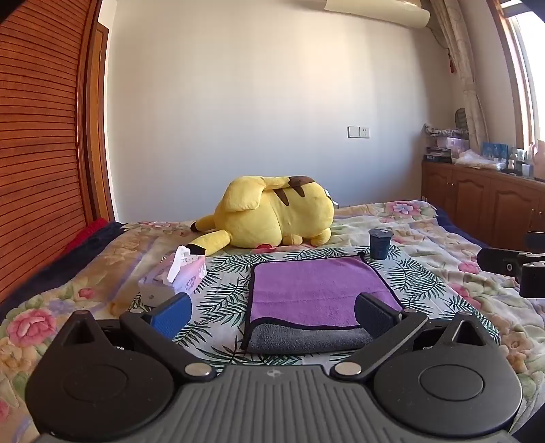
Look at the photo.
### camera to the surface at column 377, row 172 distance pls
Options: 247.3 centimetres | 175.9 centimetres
175.9 centimetres

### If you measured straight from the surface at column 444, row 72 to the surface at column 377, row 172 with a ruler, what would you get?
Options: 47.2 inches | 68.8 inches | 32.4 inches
47.2 inches

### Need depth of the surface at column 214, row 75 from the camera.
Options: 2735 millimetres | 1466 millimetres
1466 millimetres

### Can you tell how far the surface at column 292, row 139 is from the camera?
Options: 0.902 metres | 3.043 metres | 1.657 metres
1.657 metres

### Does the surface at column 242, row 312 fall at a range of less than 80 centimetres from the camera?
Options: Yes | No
Yes

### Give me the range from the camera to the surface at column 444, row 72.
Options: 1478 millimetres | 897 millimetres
1478 millimetres

